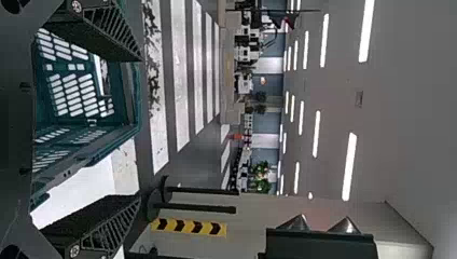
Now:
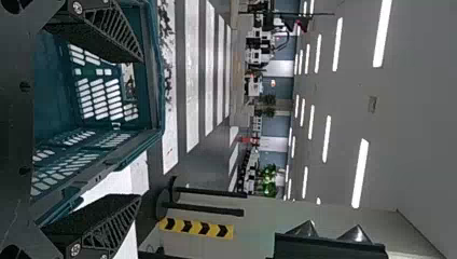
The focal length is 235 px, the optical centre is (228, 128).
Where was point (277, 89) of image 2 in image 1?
[267, 85]
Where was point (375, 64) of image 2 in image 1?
[361, 59]
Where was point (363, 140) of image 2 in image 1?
[352, 134]
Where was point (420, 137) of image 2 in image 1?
[405, 129]
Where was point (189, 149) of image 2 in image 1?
[179, 148]
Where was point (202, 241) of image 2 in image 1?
[195, 239]
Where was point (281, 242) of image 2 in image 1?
[273, 237]
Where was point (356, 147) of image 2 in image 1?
[344, 141]
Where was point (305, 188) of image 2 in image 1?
[297, 183]
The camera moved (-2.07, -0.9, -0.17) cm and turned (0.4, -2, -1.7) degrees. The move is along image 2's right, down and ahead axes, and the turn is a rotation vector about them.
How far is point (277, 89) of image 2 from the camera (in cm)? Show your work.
Same point in image 1: (267, 85)
Lens distortion: small
Corrected for the turn = (267, 85) rotated by (-0.4, 2, 1.7) degrees = (277, 88)
Shift in y = 88 - 89 = -1 px, too small to triangulate
Depth by eye ≈ 1305.9 cm
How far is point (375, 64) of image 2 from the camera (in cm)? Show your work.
Same point in image 1: (361, 59)
Lens distortion: small
Corrected for the turn = (361, 59) rotated by (-0.4, 2, 1.7) degrees = (374, 64)
Shift in x = 374 - 375 = -1 px, too small to triangulate
Depth by eye ≈ 357.1 cm
